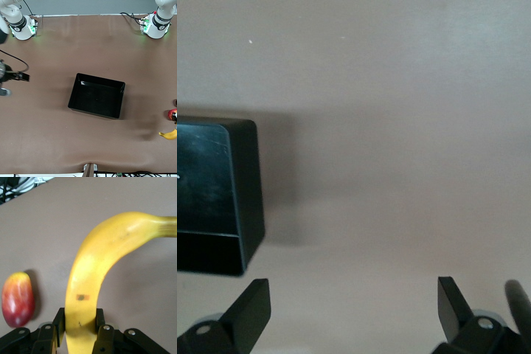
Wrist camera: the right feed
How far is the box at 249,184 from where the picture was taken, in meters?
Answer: 0.458 m or so.
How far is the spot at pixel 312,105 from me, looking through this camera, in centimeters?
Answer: 45.6 cm or so.
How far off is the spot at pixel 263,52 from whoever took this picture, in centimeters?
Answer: I'd estimate 43.9 cm.
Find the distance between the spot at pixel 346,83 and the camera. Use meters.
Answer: Roughly 0.437 m from the viewpoint.
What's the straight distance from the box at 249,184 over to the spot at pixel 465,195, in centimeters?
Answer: Straight line: 35.1 cm.
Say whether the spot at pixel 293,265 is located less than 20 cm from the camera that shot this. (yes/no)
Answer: No.
